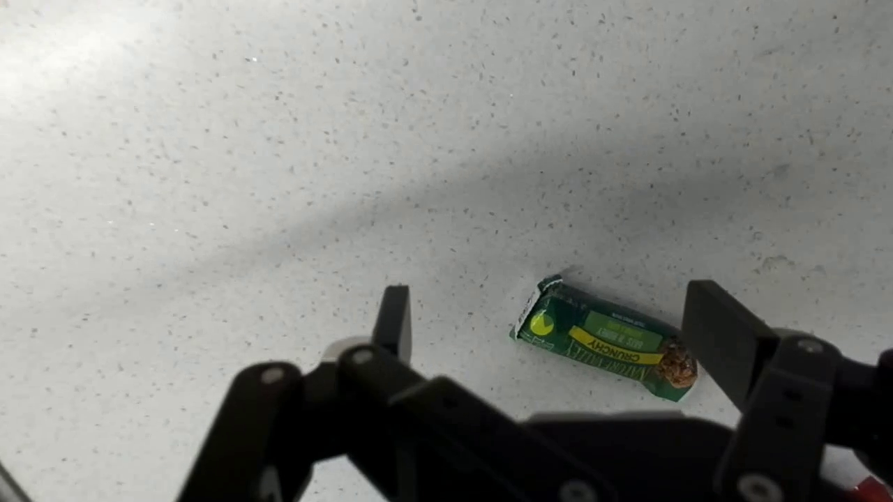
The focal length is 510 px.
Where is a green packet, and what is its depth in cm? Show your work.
Position in the image: (581, 326)
Edges: (599, 367), (623, 307)
Size in pixels = √((623 - 599)² + (367 - 307)²) = 65 px
Actual size ≈ 4.1 cm
Depth = focal length × actual size / size in pixels = 510 × 4.1 / 65 = 32.2 cm
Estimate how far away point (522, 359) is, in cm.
34.2
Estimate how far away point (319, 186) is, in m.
0.294
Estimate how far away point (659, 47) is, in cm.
28.4
